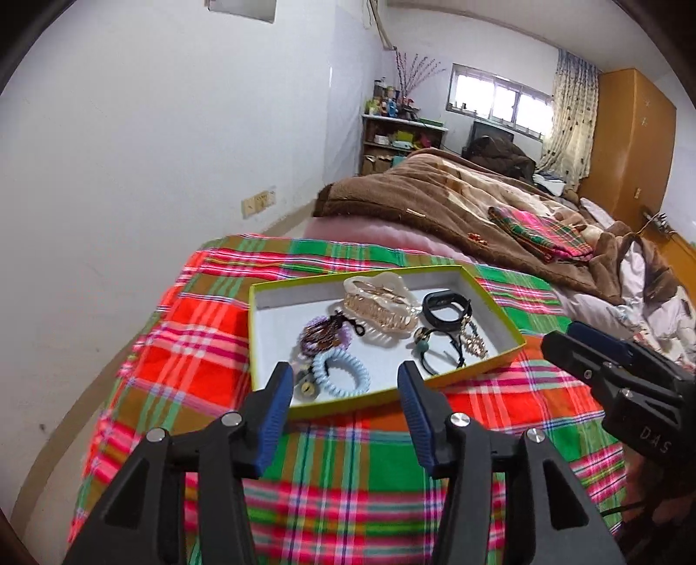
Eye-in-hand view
Q1. How far is the point at (520, 381) from where the picture was taken?
A1. about 0.240 metres

Q2. How far is the point at (374, 472) from where the picture was taken?
A2. about 0.174 metres

Q3. How far is the point at (515, 300) from where the picture was taken?
A3. about 0.352 metres

